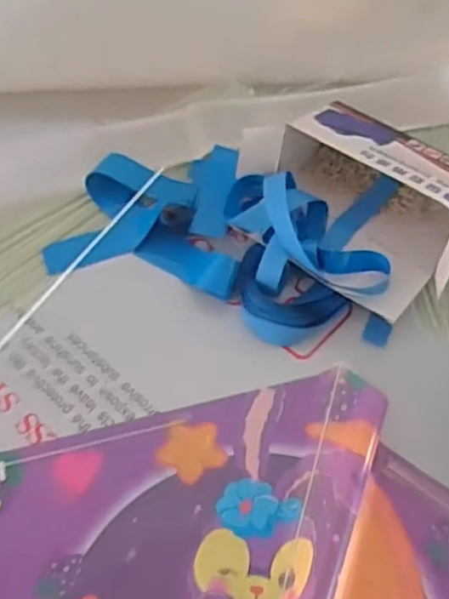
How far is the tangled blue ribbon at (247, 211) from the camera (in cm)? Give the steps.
Edge pixels: (75, 236), (382, 292)
Real span ~ 33.9 cm
Span in the image = sqrt((382 - 75)**2 + (292 - 236)**2) = 312 px
Focal length ~ 680 px
Distance = focal length * real span / span in the image = 680 * 33.9 / 312 = 73.9 cm
